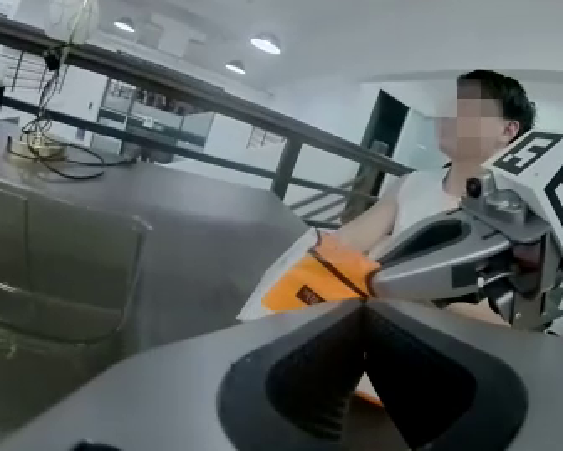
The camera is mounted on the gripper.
Q: Depth to pixel (387, 46), please.
A: 94.7 inches
Q: camera to the pack at (304, 282) distance pls
A: 6.2 inches
Q: what is distance of pixel (351, 2) to the camera
A: 105.9 inches
Q: Based on this photo, what's the distance between the pack at (304, 282) and pixel (411, 250)?
A: 4.0 inches
Q: Between pixel (397, 295) and pixel (426, 32), which is further from where the shot was taken?
A: pixel (426, 32)
